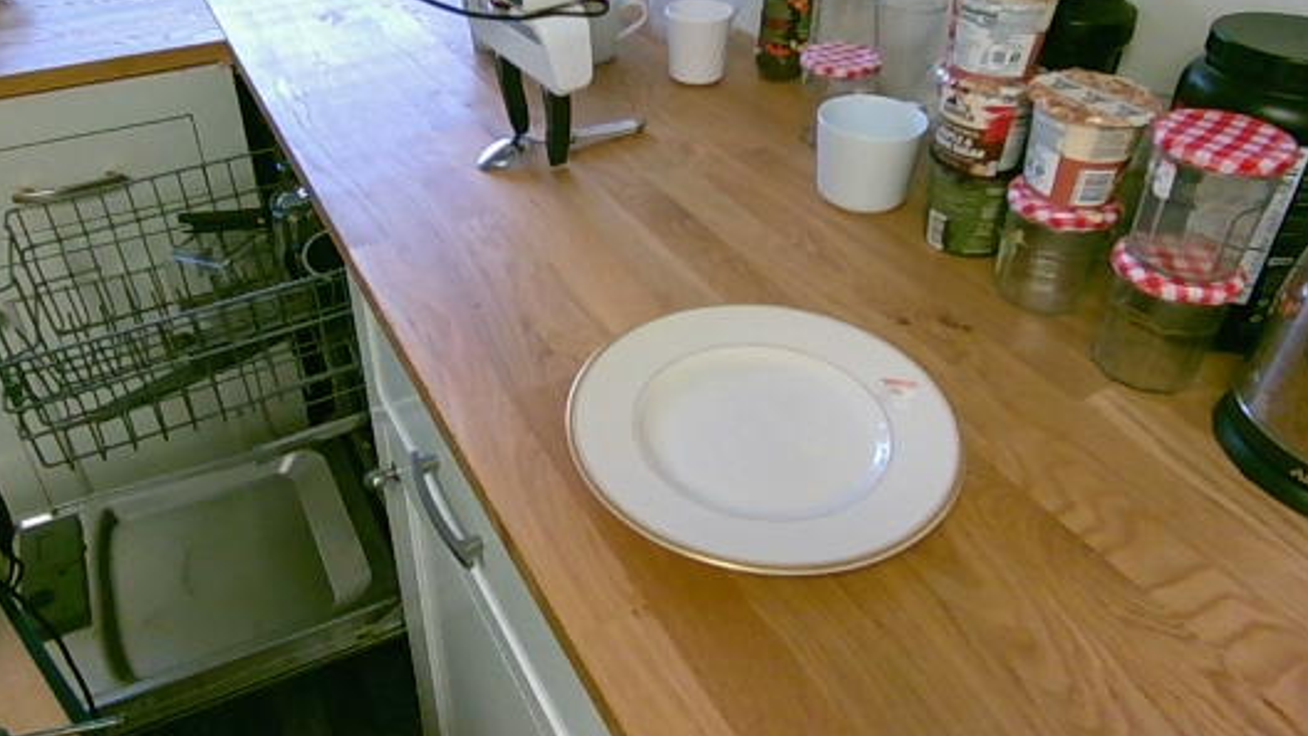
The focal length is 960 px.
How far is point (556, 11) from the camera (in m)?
0.848
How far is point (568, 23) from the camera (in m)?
0.847
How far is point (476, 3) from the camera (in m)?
0.979
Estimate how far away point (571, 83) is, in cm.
86.7
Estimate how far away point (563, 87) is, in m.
0.866
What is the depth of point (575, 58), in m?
0.859
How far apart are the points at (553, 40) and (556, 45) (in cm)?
0.5
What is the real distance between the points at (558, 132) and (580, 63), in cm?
9.6
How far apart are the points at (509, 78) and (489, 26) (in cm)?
5.6
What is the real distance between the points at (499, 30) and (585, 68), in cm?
13.1
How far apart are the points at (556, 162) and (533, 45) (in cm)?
12.9
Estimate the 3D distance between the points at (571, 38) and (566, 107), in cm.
9.1
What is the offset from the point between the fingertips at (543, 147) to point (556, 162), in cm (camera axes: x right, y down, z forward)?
1.5, 2.0, -4.2
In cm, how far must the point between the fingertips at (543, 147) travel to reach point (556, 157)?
5.1
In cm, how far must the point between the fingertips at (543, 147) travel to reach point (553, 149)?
5.6
